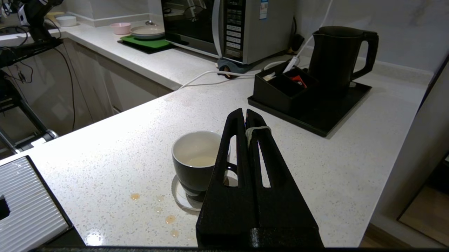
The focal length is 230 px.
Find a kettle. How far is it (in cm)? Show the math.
Pixel: (339, 39)
Edge pixels: (338, 90), (347, 27)
Size in the image = sqrt((347 - 338)**2 + (90 - 27)**2) = 64 px
True size ~ 17.8 cm
Depth = focal length * true size / size in the image = 230 * 17.8 / 64 = 64.0 cm
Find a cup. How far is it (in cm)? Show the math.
Pixel: (195, 147)
Edge pixels: (184, 189), (200, 131)
Size in the image = sqrt((200 - 184)**2 + (189 - 131)**2) = 60 px
True size ~ 10.0 cm
Depth = focal length * true size / size in the image = 230 * 10.0 / 60 = 38.3 cm
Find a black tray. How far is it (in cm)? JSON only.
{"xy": [320, 118], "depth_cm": 59.7}
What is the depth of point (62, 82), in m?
1.486
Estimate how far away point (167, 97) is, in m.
0.693
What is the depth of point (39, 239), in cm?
18.1
